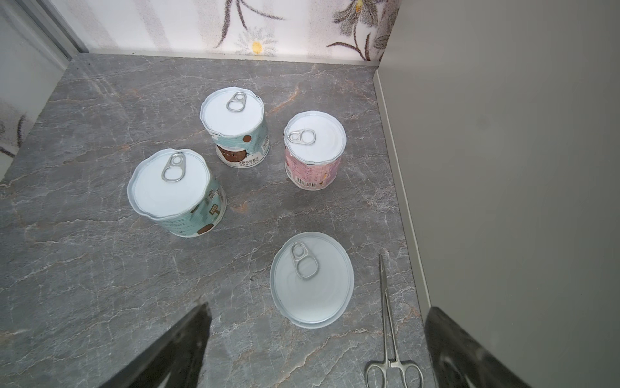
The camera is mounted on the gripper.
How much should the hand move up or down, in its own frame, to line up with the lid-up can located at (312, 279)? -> 6.3 cm down
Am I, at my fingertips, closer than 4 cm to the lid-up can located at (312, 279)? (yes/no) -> No
